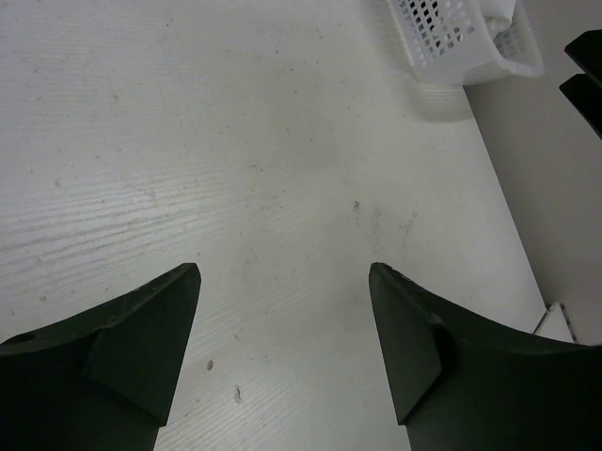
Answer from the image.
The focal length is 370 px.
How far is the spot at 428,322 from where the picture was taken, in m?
0.085
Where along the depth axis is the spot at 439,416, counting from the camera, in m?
0.080
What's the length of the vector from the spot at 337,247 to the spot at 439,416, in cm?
24.4
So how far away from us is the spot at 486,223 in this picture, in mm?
536
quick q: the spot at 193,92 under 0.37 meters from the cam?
Yes.
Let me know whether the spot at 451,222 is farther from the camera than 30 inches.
No.
